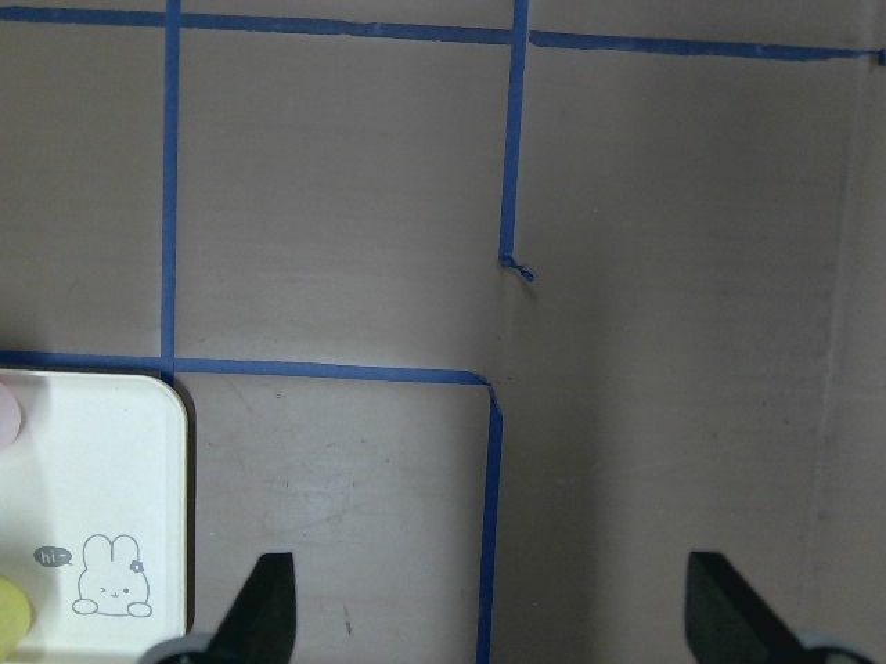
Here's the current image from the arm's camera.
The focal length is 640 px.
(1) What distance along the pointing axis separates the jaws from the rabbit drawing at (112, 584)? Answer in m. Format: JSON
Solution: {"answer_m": 0.299}
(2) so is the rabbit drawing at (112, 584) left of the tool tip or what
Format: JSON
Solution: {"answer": true}
